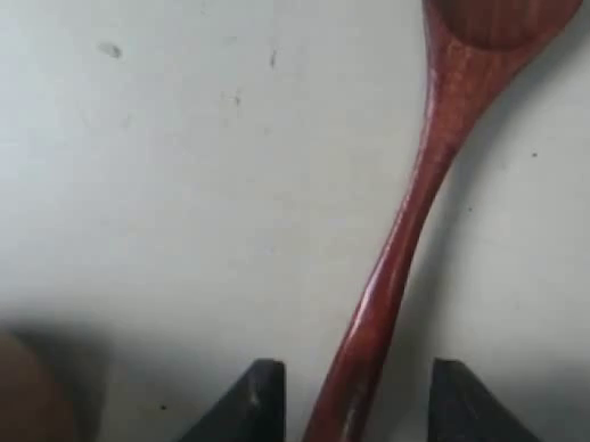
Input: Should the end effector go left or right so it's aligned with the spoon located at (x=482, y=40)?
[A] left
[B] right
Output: [B]
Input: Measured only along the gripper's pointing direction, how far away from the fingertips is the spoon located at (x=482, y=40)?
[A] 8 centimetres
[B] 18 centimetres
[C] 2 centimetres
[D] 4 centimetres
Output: [D]
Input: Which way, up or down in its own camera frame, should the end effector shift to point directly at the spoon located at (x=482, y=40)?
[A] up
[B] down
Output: [A]
